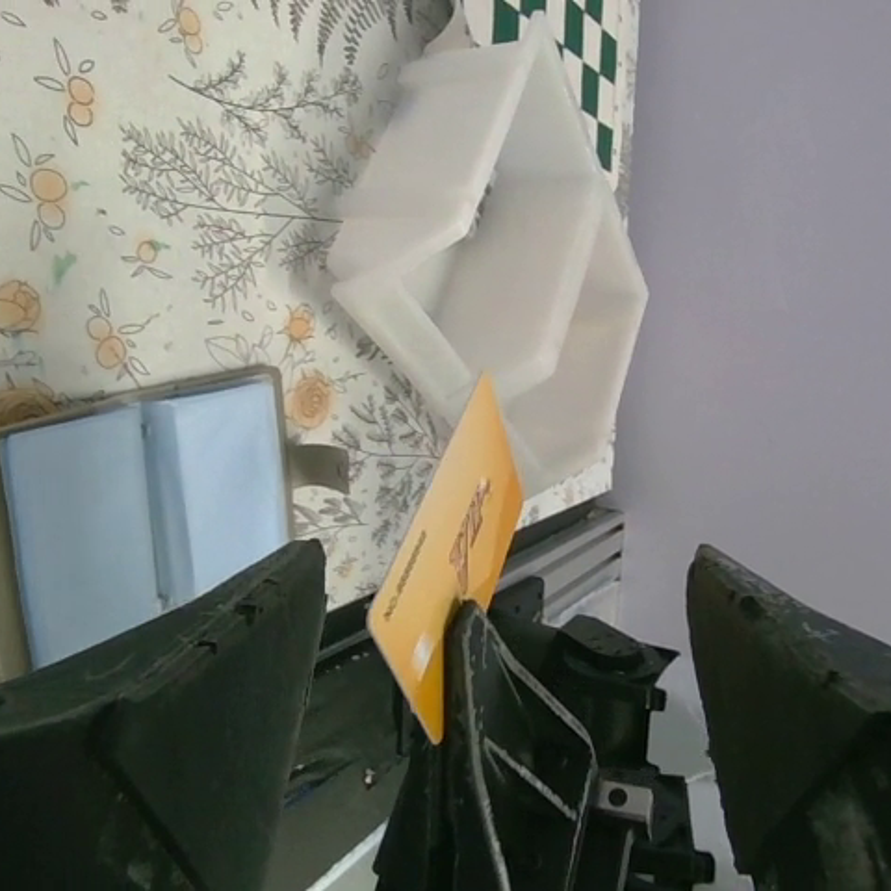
left or right from the jaws to the tan credit card at pixel (x=444, y=574)	left
the tan credit card at pixel (x=444, y=574) offset from fingertips along pointing direction	2 centimetres
